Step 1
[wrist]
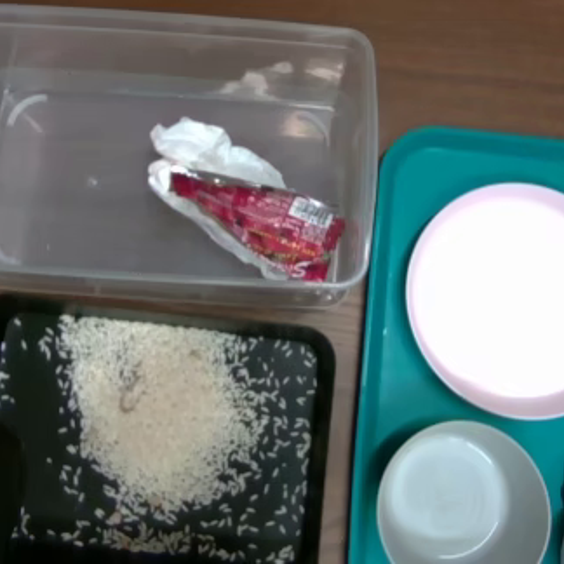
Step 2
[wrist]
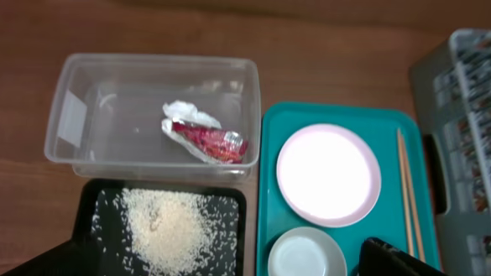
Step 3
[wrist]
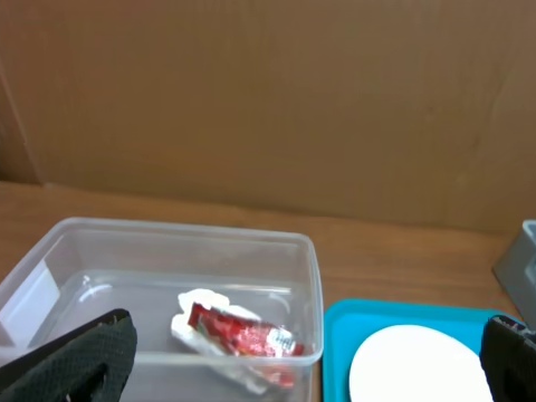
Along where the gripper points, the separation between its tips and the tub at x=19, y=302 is 0.212 metres.
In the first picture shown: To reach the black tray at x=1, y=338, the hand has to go left.
